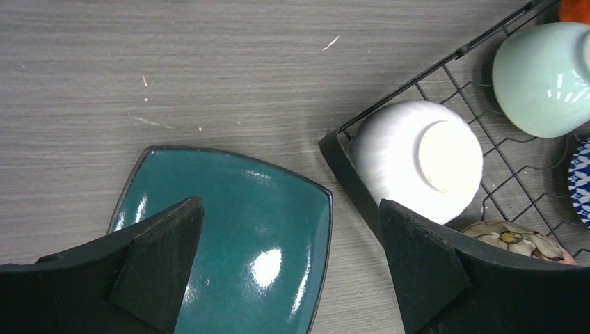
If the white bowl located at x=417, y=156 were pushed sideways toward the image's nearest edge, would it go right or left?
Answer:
right
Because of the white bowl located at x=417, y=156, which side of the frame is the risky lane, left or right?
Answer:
right
